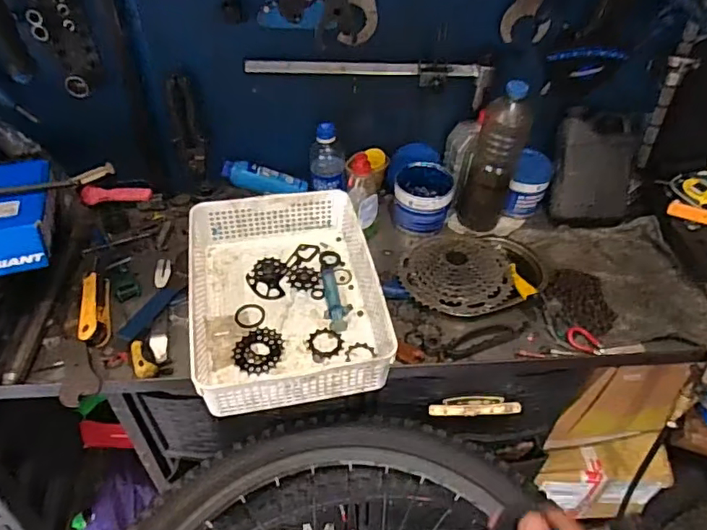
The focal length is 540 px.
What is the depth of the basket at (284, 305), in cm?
76.2
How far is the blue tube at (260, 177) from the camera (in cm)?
96.9
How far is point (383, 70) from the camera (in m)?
0.848
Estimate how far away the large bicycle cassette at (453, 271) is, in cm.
84.9
